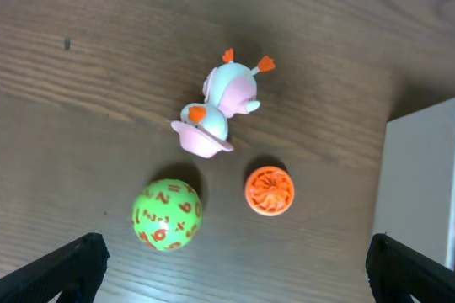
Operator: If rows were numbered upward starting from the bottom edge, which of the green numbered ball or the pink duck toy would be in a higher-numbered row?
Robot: the pink duck toy
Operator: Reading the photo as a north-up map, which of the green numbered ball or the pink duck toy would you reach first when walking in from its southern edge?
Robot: the green numbered ball
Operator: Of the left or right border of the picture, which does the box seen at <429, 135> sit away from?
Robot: left
